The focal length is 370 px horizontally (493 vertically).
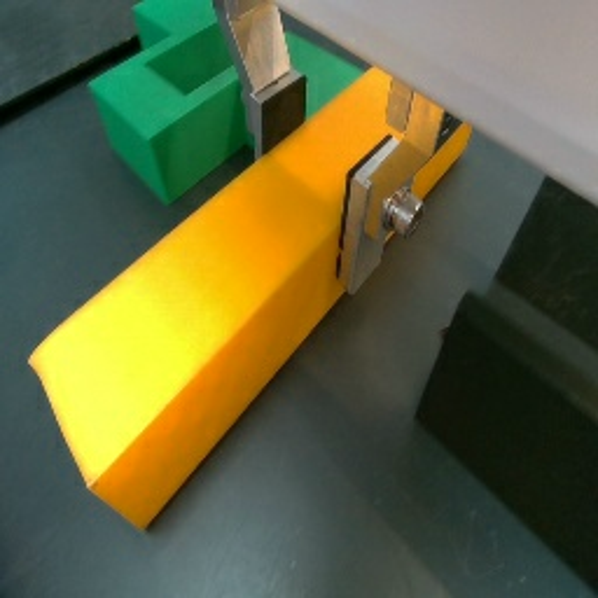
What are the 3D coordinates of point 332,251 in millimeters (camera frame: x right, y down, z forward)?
(14, -13, 124)

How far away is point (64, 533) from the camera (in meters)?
0.116

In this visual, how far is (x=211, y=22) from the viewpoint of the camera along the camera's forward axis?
22.1cm

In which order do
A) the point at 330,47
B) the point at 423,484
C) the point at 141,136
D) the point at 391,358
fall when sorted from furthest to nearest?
the point at 330,47
the point at 141,136
the point at 391,358
the point at 423,484

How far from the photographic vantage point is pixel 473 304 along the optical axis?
9.2 centimetres

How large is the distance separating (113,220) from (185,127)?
5.2 centimetres

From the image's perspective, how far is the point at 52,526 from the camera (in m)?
0.117

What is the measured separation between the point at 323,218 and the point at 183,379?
0.058m

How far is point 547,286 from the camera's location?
0.138m

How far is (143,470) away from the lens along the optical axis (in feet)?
0.319

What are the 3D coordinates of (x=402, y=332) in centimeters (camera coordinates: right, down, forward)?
(4.5, 0.9, 14.7)

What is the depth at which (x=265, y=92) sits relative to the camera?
126 millimetres

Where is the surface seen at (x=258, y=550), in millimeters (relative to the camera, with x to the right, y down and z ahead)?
(-10, 57, 112)

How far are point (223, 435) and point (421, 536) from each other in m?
0.069

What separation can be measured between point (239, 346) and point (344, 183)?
0.187 ft

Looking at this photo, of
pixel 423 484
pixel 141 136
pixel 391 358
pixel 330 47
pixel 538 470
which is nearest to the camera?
pixel 538 470

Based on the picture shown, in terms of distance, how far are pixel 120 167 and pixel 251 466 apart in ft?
0.503

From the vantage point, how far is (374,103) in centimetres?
15.0

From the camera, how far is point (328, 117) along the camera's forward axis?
144 millimetres

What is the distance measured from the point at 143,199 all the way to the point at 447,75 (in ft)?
0.560

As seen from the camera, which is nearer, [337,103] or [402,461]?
[402,461]

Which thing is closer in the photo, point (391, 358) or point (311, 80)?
point (391, 358)

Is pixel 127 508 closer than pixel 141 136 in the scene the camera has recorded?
Yes
